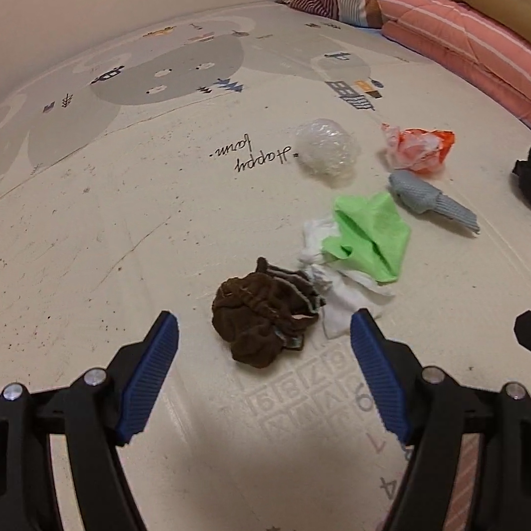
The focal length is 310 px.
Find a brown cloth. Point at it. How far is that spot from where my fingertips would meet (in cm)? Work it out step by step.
Where the fingertips would meet: pixel (263, 317), depth: about 13.1 cm
Brown cloth: pixel (263, 313), depth: about 21.2 cm
Forward = object depth - fingertip depth = 21.2 - 13.1 = 8.1 cm
Right of the fingertips: about 0.0 cm
Down from the fingertips: about 1.9 cm
Straight-line distance = sqrt(forward^2 + right^2 + down^2) = sqrt(8.1^2 + 0.0^2 + 1.9^2) = 8.3 cm
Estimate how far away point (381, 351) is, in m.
0.089
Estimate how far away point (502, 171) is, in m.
0.376
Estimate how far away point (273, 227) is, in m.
0.329
